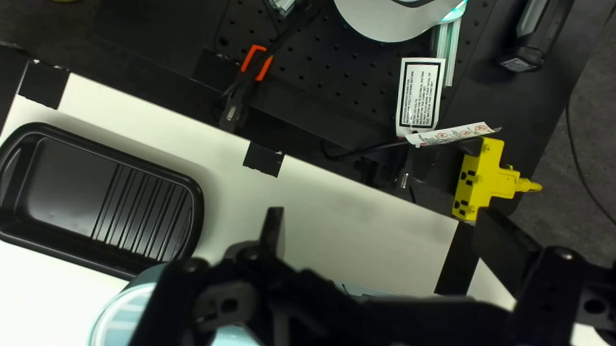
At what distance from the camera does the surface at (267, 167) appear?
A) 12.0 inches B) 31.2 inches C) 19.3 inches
C
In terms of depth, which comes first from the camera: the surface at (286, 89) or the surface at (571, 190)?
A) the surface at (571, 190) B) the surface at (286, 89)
B
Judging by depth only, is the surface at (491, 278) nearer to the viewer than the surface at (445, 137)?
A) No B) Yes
A
